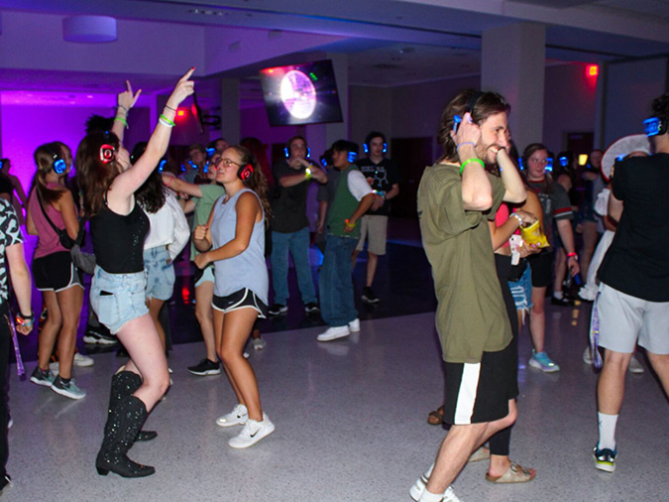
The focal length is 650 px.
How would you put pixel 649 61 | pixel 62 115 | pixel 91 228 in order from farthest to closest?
pixel 62 115 > pixel 649 61 > pixel 91 228

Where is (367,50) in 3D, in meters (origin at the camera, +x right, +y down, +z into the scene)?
(0.58, -3.60, 11.72)

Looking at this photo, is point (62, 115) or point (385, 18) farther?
point (62, 115)

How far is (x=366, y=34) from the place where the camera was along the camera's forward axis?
30.5 feet

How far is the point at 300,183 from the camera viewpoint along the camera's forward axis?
19.7 ft

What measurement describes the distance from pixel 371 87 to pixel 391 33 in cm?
869

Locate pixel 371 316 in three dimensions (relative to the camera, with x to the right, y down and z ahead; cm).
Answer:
(35, 63, 627)

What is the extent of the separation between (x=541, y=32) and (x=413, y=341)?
5.47 m

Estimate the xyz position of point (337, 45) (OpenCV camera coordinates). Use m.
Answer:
(0.04, -3.25, 10.30)

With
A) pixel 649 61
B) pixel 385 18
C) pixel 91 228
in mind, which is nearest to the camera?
pixel 91 228

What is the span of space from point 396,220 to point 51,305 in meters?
13.5

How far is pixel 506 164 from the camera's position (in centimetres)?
250

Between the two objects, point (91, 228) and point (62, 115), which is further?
point (62, 115)

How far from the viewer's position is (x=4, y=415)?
8.93 feet

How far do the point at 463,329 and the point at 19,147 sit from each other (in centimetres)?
2254

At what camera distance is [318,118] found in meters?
10.2

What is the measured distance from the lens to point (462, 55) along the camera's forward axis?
12.8 metres

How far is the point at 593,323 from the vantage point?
323cm

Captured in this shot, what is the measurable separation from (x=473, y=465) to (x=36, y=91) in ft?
56.8

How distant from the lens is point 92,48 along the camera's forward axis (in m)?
13.0

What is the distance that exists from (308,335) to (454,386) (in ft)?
10.5

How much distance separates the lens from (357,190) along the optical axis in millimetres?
5591

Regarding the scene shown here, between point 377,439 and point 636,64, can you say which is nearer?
point 377,439
